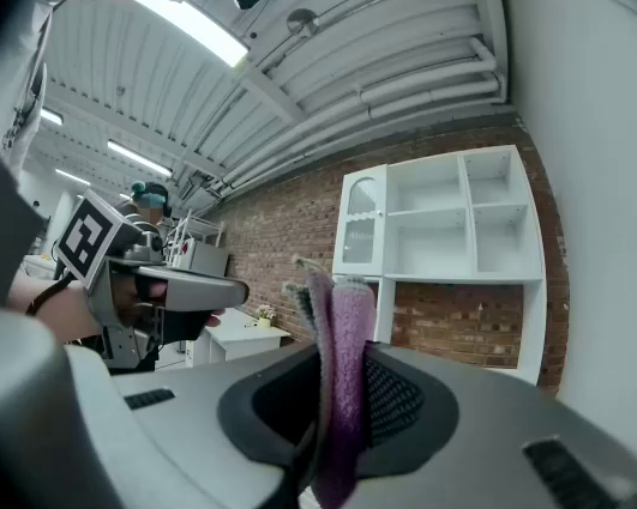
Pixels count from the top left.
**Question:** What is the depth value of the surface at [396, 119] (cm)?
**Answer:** 118.4 cm

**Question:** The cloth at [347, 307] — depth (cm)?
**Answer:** 9.6 cm

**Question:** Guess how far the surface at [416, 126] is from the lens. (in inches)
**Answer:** 47.9 in

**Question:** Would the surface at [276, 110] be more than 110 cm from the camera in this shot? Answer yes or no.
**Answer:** yes

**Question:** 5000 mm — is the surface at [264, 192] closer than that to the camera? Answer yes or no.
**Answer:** yes

